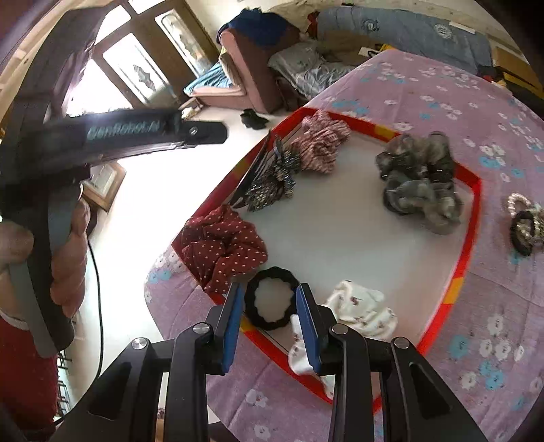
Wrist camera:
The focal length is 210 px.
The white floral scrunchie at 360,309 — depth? About 136 mm from the camera.
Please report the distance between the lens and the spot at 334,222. Maybe 199 mm.
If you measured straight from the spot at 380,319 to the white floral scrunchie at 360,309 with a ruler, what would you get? It comes to 18 mm.
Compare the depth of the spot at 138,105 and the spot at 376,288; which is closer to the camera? The spot at 376,288.
